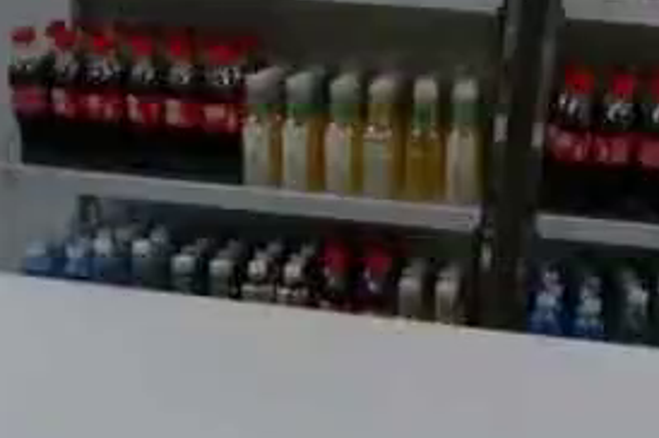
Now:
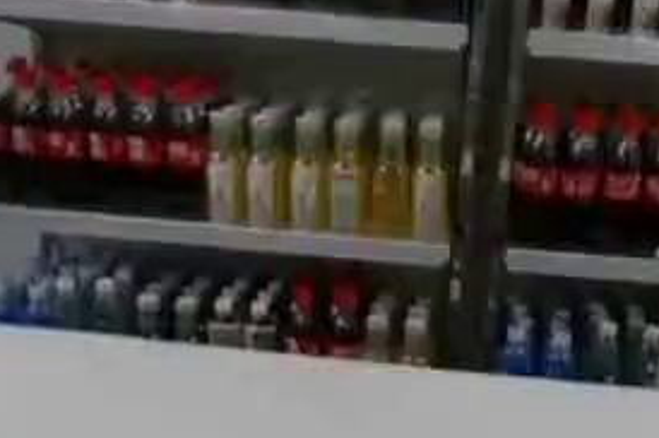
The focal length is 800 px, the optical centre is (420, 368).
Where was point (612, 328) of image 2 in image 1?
[642, 295]
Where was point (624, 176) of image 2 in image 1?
[658, 143]
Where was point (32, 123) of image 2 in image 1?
[71, 86]
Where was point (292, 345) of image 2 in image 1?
[323, 306]
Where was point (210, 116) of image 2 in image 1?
[246, 79]
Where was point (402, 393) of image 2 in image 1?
[436, 350]
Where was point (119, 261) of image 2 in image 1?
[154, 223]
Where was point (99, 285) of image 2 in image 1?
[136, 247]
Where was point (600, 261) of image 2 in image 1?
[632, 228]
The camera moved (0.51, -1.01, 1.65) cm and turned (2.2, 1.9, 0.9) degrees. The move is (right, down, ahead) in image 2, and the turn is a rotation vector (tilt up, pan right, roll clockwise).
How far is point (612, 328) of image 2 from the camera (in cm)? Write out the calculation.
Match in image 1: (642, 295)
Lens distortion: small
Without the rotation = (642, 295) rotated by (-2.2, -1.9, -0.9) degrees = (612, 323)
Disparity in y = 323 - 328 = -5 px, too small to triangulate
Depth by eye ~ 143.2 cm
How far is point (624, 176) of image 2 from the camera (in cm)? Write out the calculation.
Match in image 1: (658, 143)
Lens distortion: small
Without the rotation = (658, 143) rotated by (-2.2, -1.9, -0.9) degrees = (624, 174)
Disparity in y = 174 - 176 = -2 px, too small to triangulate
Depth by eye ~ 136.2 cm
